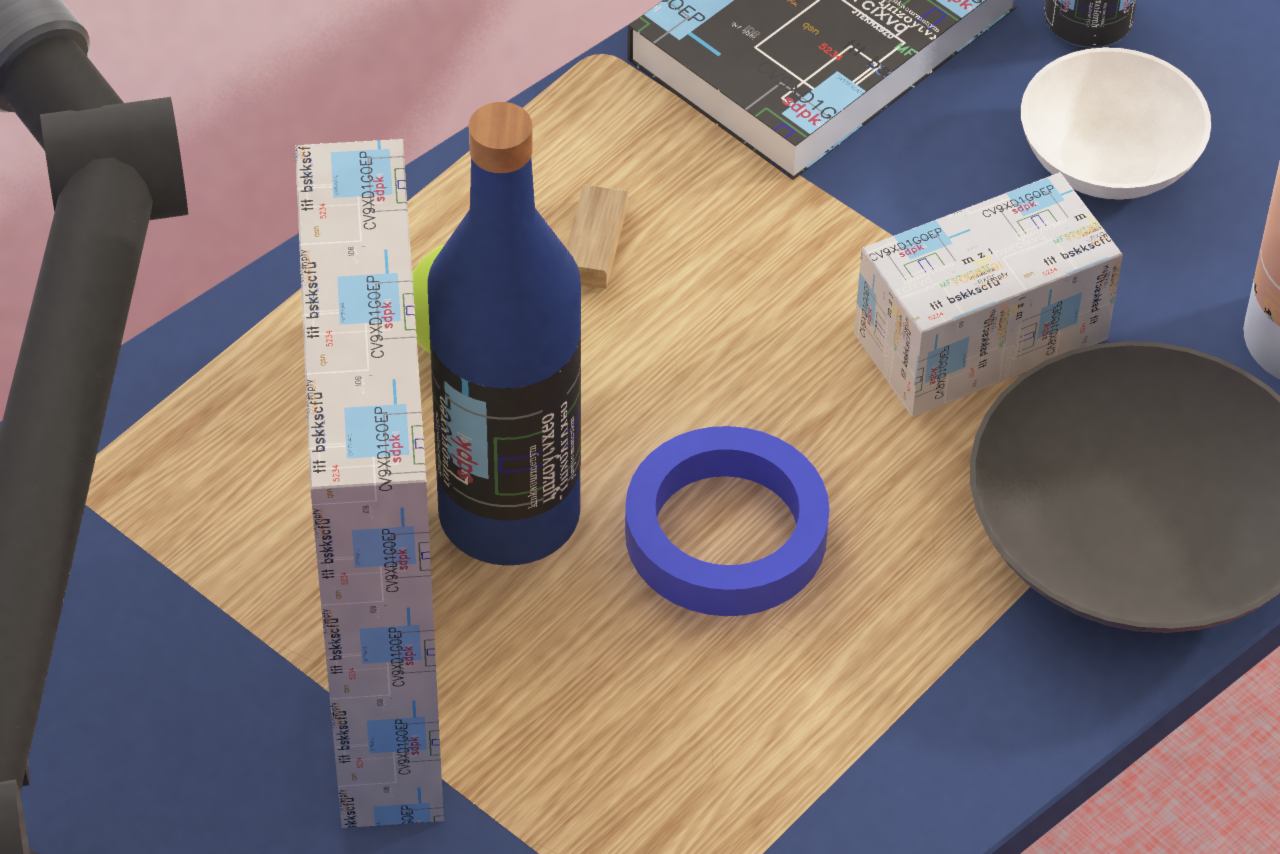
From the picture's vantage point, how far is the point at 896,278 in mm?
2012

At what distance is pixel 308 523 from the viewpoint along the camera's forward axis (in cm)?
199.9

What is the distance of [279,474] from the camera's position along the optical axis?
201.8 cm

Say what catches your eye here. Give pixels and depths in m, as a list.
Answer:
- bottle [505, 359]: 1.847 m

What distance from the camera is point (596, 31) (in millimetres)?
2771

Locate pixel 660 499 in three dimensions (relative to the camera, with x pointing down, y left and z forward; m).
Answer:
(0.039, -0.011, 1.999)

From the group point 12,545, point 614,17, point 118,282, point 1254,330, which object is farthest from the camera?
point 614,17

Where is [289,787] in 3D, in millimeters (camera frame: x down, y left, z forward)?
(182, 177, 1897)

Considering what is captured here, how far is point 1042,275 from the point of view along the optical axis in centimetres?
201.5

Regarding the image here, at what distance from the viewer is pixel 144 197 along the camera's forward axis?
1822mm

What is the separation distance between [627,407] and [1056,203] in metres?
0.26

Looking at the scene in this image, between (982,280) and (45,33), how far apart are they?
20.24 inches

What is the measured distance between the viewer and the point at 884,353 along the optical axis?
6.729 ft

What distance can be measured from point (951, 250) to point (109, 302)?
19.38 inches

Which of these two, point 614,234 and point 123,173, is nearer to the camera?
point 123,173

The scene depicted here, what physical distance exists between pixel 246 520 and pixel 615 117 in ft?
1.15

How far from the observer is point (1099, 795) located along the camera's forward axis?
2.79 m

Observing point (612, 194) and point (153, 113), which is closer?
point (153, 113)
